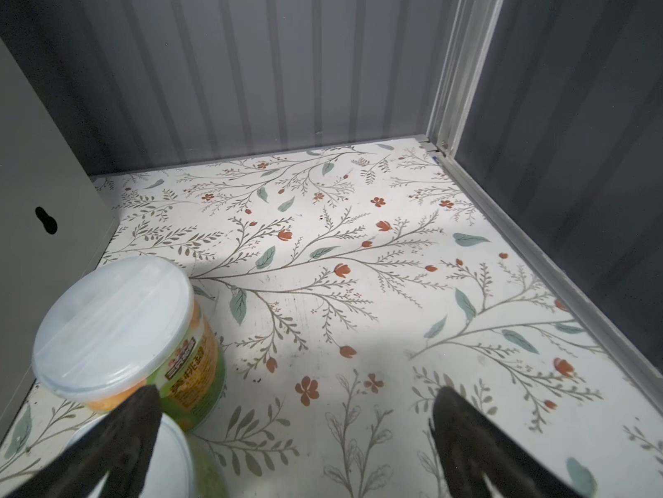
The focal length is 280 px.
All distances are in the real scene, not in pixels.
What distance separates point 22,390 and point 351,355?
0.242 m

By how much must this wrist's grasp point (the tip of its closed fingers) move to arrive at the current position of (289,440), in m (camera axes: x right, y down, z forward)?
(-0.014, 0.063, 0.079)

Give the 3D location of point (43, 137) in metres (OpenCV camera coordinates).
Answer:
(-0.254, -0.092, 0.213)

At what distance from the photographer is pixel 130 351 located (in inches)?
4.75

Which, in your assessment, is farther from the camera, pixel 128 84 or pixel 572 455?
pixel 128 84

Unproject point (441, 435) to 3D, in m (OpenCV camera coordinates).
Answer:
(0.034, 0.056, 0.096)

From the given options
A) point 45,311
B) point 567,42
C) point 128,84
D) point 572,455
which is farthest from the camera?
point 128,84

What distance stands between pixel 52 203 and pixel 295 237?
0.224 meters

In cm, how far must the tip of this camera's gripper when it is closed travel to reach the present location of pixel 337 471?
10.2

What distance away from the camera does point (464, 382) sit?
0.669 ft

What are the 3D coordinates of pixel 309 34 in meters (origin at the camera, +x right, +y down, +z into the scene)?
(-0.031, -0.264, 0.360)

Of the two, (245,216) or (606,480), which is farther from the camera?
(245,216)

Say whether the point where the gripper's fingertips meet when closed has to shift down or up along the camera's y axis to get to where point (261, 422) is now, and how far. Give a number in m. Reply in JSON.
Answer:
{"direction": "down", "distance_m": 0.057}

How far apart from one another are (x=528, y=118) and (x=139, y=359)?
0.423m

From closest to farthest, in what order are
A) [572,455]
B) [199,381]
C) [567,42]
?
1. [199,381]
2. [572,455]
3. [567,42]

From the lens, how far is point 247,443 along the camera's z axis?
0.561 feet

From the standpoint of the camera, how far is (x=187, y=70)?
1.157ft

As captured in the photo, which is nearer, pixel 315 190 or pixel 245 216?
pixel 245 216

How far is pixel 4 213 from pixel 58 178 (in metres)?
0.064

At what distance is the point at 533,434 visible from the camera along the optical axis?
0.608 ft

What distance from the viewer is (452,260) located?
0.909 ft

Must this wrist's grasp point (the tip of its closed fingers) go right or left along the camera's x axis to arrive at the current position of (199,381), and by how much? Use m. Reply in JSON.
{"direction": "left", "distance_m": 0.065}

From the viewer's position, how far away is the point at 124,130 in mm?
382

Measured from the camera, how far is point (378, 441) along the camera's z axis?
17.7 cm

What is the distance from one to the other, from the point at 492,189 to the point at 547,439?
1.004ft

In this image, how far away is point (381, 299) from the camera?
0.805 ft

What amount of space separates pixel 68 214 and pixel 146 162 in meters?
0.221
